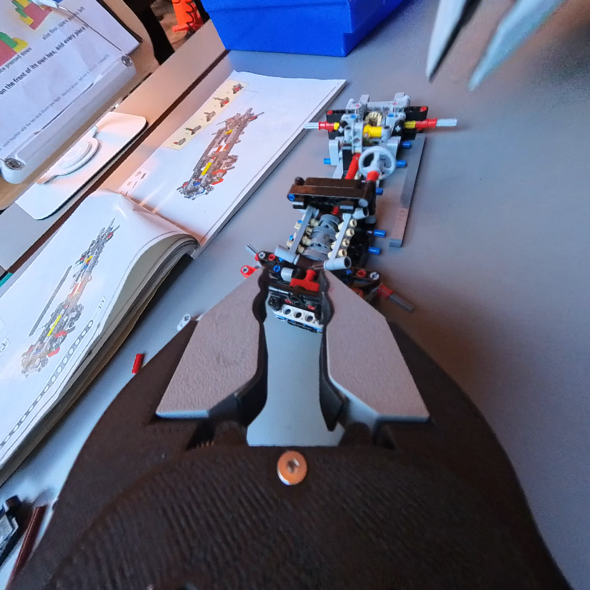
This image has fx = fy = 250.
1. Need depth of the sign holder at 63,63 from the camera. (Unit: centimetres) Leave out the unit.
28.9
2. Which sits in front relative to the camera, pixel 550,435 or the blue bin at 287,25?
pixel 550,435
3. Along the viewing direction, how far away is the long toy-brick car chassis at 328,230 (centimetres)? Leave out the unit.
16.7
4. What's the distance to the grey table at 510,287 from the camera position (centimetres)? Leave out the unit.
15.1
5. If you stretched a string from the sign holder at 63,63 straight to the blue bin at 287,25, how long would it be (centimetres)? Leave out the unit.
27.9
6. Report the depth value at the open instruction booklet at 223,153. (Unit: centimetres) Leave out the unit.
29.2
7. For this image, determine the depth of pixel 428,230. (Unit: centimetres) Leave out the unit.
18.2
